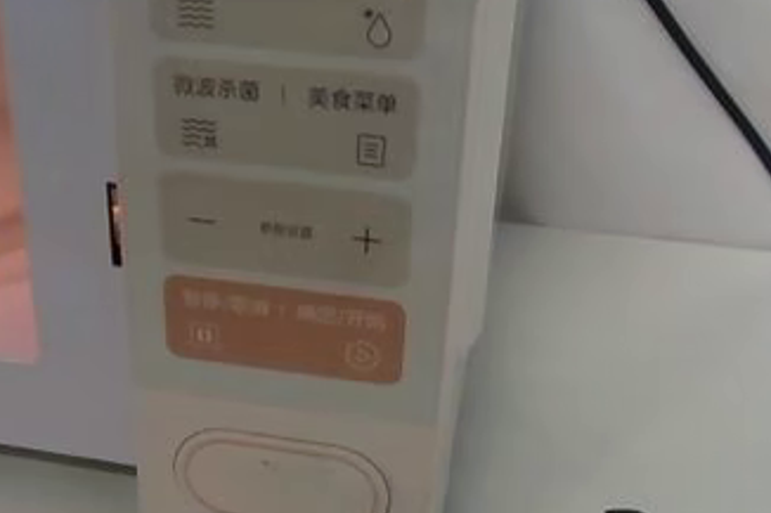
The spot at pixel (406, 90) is 148mm above the work surface.
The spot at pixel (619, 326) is 0mm above the work surface.
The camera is 203mm above the work surface.
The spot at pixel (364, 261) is 108mm above the work surface.
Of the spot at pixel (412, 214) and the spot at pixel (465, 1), the spot at pixel (412, 214) is lower.
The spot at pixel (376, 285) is 103mm above the work surface.
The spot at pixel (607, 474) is 0mm above the work surface.
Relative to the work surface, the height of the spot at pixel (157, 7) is 161mm.
